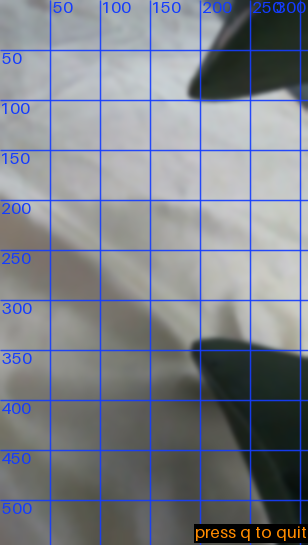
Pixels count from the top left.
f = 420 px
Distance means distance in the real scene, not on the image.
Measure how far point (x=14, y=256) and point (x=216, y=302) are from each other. 3.5 inches
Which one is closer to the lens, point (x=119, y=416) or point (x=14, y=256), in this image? point (x=119, y=416)
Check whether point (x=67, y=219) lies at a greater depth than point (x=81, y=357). yes
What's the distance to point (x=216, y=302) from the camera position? 7.3 inches
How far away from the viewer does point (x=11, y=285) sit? 6.7 inches
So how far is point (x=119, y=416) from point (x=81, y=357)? 1.0 inches
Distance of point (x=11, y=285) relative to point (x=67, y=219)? 1.7 inches
